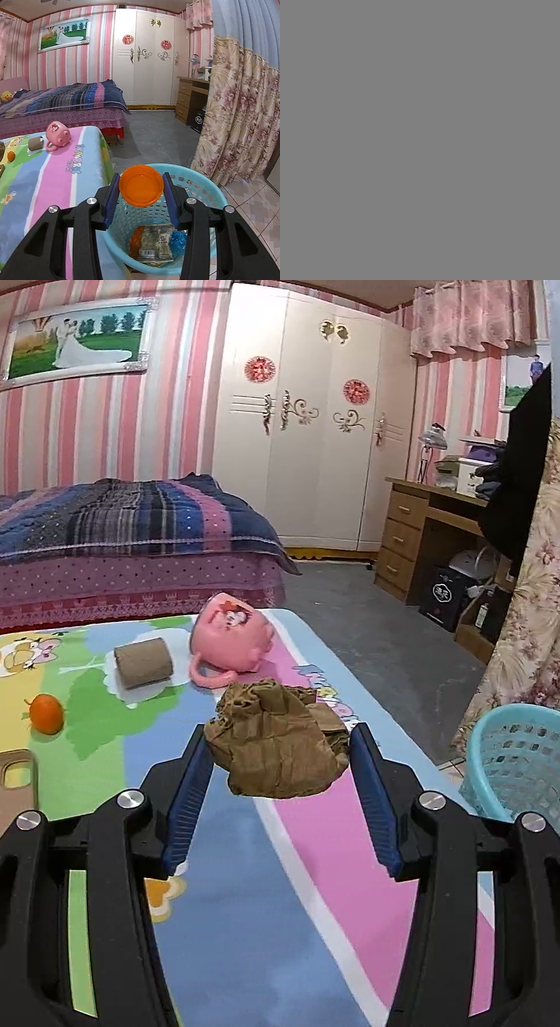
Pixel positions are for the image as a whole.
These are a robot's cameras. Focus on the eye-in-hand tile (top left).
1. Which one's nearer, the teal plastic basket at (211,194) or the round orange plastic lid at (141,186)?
round orange plastic lid
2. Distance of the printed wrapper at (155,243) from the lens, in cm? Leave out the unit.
27.3
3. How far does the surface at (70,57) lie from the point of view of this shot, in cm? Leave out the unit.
226.3
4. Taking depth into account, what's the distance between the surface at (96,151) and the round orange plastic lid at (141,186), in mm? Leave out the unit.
313
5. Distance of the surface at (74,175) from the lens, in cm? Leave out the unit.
28.6
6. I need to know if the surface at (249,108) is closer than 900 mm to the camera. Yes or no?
Yes
